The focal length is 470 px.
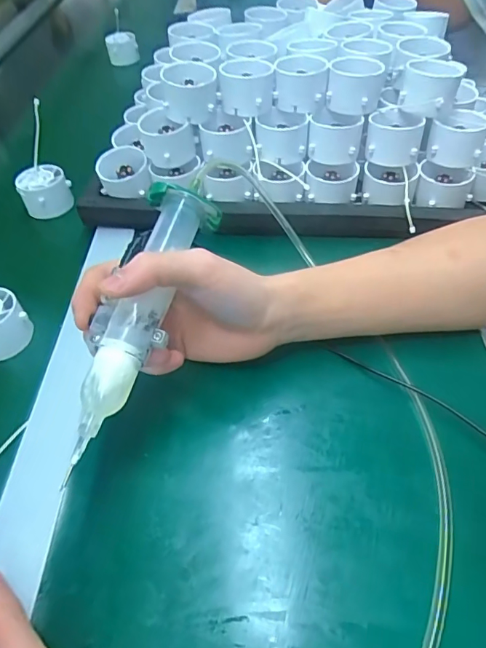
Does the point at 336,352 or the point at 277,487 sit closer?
the point at 277,487

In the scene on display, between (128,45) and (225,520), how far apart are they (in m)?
0.803

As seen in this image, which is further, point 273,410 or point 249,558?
point 273,410

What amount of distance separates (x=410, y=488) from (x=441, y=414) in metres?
0.058

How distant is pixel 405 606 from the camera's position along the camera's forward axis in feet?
0.823

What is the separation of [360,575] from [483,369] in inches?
7.05

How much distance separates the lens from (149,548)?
0.272 m

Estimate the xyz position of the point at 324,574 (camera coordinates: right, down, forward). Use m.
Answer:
(0.045, 0.138, 0.262)

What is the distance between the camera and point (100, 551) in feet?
0.877

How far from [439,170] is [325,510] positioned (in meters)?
0.334

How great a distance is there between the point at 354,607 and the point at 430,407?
0.454ft

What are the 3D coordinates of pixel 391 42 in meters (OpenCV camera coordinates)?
(0.148, -0.282, 0.474)

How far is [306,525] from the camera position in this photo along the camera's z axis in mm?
278

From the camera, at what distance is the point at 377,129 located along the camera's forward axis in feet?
1.403

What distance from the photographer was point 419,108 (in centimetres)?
43.2

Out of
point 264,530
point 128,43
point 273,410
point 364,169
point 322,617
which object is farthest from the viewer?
point 128,43

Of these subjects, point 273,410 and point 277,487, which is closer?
point 277,487

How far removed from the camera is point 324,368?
0.347 metres

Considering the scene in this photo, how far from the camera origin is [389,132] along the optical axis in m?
0.427

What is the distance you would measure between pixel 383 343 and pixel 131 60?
0.714m

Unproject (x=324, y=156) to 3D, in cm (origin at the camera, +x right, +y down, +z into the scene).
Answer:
(7.7, -15.8, 44.5)

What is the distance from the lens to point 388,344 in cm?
35.8

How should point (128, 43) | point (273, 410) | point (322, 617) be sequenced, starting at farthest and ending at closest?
point (128, 43) > point (273, 410) > point (322, 617)
